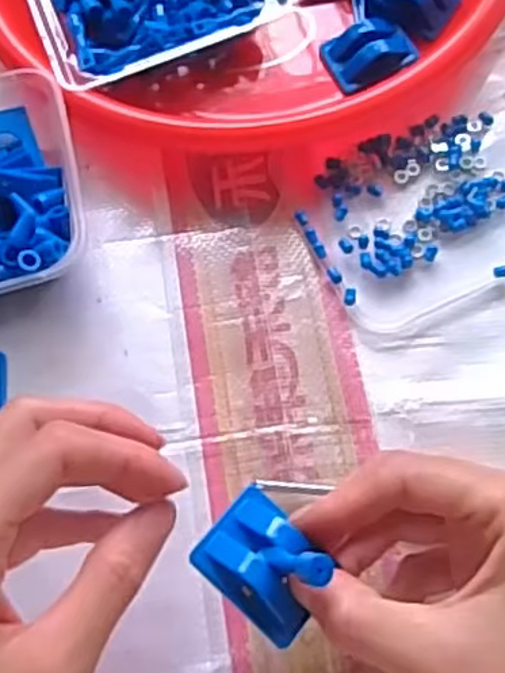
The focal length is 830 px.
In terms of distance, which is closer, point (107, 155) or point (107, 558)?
point (107, 558)

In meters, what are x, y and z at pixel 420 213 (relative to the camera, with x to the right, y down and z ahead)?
(0.080, -0.059, 0.391)

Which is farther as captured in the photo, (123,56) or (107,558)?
(123,56)

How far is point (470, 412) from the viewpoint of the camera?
0.36m

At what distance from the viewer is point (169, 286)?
0.40m

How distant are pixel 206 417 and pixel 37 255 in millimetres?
103

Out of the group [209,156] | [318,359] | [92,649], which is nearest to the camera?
[92,649]

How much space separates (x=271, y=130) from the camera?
0.42 meters

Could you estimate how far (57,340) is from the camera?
400 mm

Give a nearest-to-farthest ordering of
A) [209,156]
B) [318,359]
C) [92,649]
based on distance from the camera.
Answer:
1. [92,649]
2. [318,359]
3. [209,156]

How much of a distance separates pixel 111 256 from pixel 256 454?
0.12m

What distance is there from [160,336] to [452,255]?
0.14 meters

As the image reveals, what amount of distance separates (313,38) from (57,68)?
5.49 inches

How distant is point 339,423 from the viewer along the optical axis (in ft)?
1.21

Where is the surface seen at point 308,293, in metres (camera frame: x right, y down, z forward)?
(0.026, -0.021, 0.388)

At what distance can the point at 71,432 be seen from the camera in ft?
0.87

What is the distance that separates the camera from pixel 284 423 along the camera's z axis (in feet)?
1.21

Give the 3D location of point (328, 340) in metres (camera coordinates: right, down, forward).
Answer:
(0.034, 0.001, 0.380)

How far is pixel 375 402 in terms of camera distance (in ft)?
1.21

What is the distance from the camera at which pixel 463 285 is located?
38.5cm

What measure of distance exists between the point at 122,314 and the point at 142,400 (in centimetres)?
4.3

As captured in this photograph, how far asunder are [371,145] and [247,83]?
0.09 meters

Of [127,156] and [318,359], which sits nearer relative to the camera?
[318,359]
